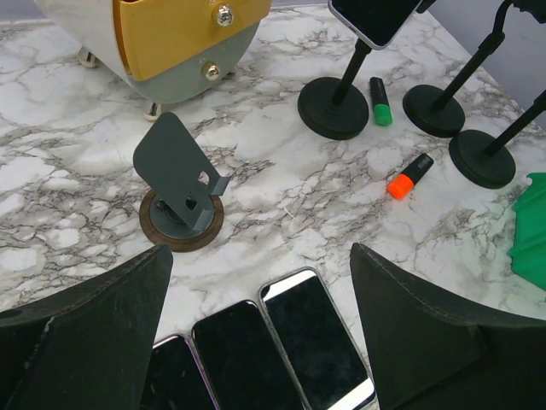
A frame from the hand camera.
Question: How far away from the viewer does the brown disc at column 181, row 243 sit? Report lengths in m. No need to be exact.
Answer: Approx. 0.36 m.

Question: What's the range from the camera to the spot at pixel column 362, row 108? Report lengths in m. No need to be exact.
Answer: Approx. 0.52 m.

Question: From the camera's point of view, which is nearer: the spot at pixel column 13, row 274 or the spot at pixel column 279, row 26?
Answer: The spot at pixel column 13, row 274.

Question: Does the spot at pixel column 242, row 108 lie beyond 0.86 m of the camera?
Answer: Nope.

Question: I'm trying to figure out if the spot at pixel column 485, row 126 or the spot at pixel column 275, row 249 is closer to the camera. Which?
Answer: The spot at pixel column 275, row 249.

